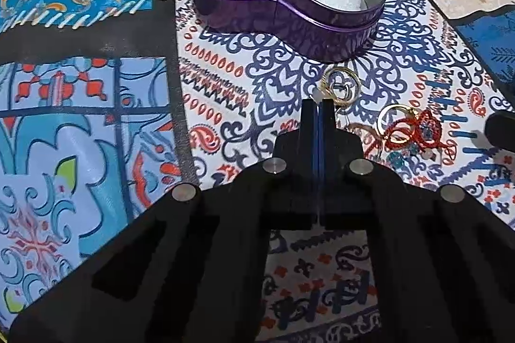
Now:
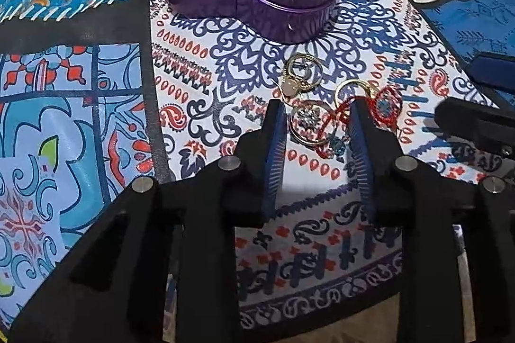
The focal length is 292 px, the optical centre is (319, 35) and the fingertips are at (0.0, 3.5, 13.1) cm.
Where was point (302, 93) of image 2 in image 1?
[342, 115]
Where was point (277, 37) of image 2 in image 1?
[317, 55]
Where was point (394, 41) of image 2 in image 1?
[433, 60]
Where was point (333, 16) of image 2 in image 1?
[372, 33]
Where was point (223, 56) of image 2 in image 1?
[260, 75]
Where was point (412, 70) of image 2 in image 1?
[451, 90]
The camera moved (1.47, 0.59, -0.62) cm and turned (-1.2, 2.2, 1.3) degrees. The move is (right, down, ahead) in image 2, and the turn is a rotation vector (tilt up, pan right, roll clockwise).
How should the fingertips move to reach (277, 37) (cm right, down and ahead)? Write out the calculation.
Match in image 1: (317, 55)
Lens distortion: small
With the camera's turn undone = (317, 55) rotated by (1.2, -2.2, -1.3) degrees = (306, 49)
Parallax in x = 306 − 277 = 29 px
Pixels from centre = 306 − 319 = -13 px
Depth = (focal length × move right − pixels from centre × move ahead) / parallax = (292 × 1.47 − (-13) × (-0.62)) / 29 = (429.24 − 8.06) / 29 = 421.18 / 29 = 14.5 cm
Right of the camera = (x − centre x) × depth / focal length = (277 − 319) × 14.5 / 292 = -2.1 cm
Down from the camera = (y − centre y) × depth / focal length = (37 − 35) × 14.5 / 292 = 0.1 cm
Offset = (right, down, depth) − fingertips = (-2.1, 0.1, 14.5) − (0.0, 3.5, 13.1) = (-2.1, -3.4, 1.4) cm
Is that point where the fingertips would close? no
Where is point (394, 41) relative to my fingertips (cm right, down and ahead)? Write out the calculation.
Match in image 1: (433, 60)
Lens distortion: too large to triangulate
Depth by eye ≈ 16.1 cm
Right of the camera = (x − centre x) × depth / focal length = (394 − 319) × 16.1 / 292 = 4.1 cm
Down from the camera = (y − centre y) × depth / focal length = (41 − 35) × 16.1 / 292 = 0.3 cm
Offset = (right, down, depth) − fingertips = (4.1, 0.3, 16.1) − (0.0, 3.5, 13.1) = (4.1, -3.2, 3.0) cm
Is that point where the fingertips would close? no
